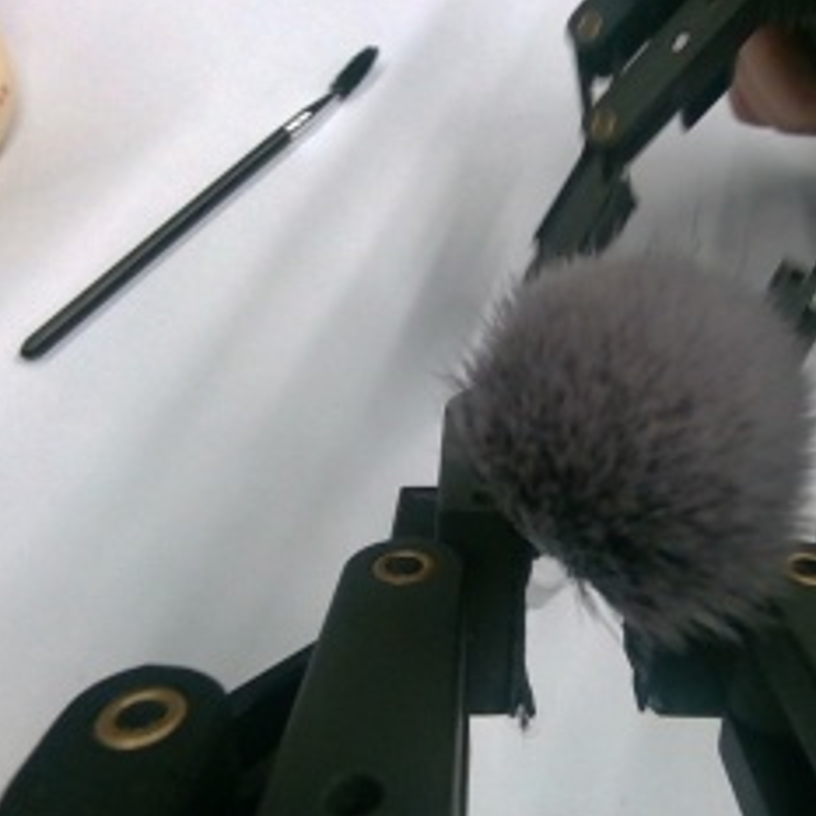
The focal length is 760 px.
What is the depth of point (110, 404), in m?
0.211
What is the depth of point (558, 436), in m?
0.072
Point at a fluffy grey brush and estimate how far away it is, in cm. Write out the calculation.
Location: (632, 418)
Endpoints: (550, 551), (768, 305)
Apparent size = √((768 − 550)² + (551 − 305)²) = 329 px
Actual size ≈ 3.3 cm
Depth = focal length × actual size ÷ apparent size = 760 × 3.3 ÷ 329 = 7.6 cm
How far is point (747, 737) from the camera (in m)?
0.070
